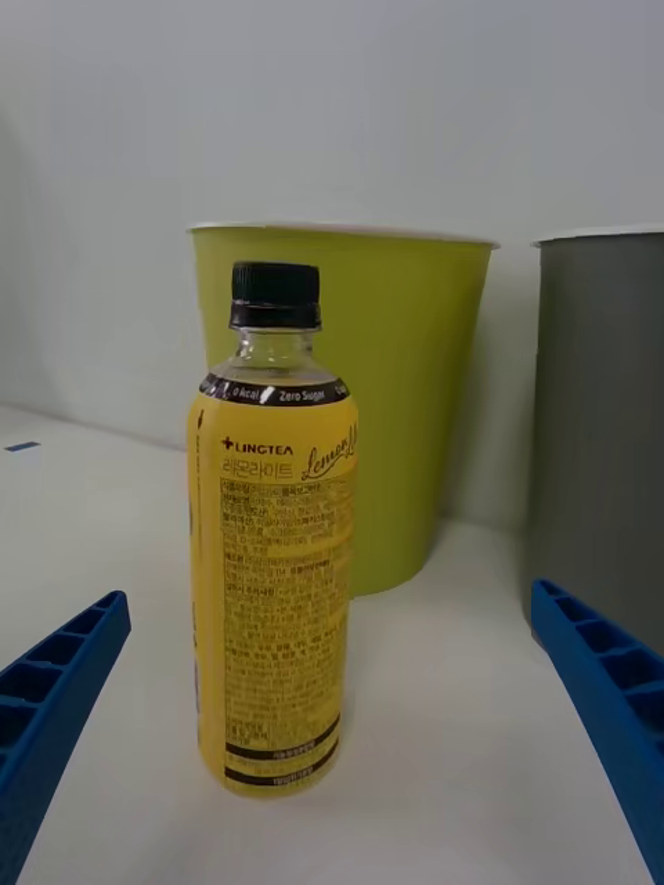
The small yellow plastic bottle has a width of six centimetres.
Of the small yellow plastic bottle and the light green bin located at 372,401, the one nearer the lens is the small yellow plastic bottle.
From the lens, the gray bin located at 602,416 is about twenty-five centimetres away.
